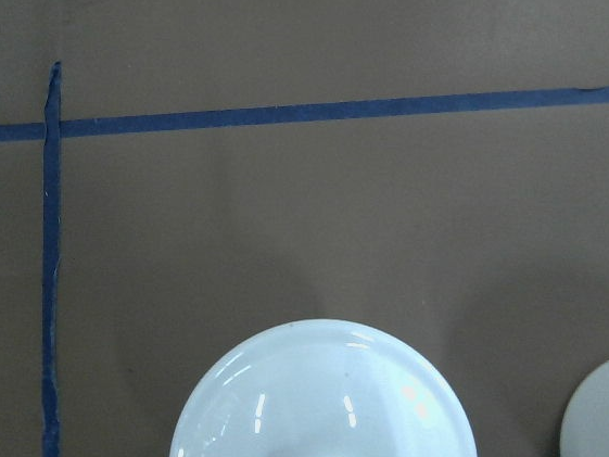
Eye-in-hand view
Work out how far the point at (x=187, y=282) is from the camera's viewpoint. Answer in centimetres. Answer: Somewhere near 27.3 centimetres.
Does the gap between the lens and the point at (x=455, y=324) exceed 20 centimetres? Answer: Yes
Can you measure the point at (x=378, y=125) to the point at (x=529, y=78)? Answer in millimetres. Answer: 88 millimetres
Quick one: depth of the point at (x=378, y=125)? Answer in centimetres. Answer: Its depth is about 28.1 centimetres.
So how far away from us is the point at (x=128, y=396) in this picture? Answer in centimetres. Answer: 26.7 centimetres from the camera.
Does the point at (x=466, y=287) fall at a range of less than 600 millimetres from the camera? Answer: Yes
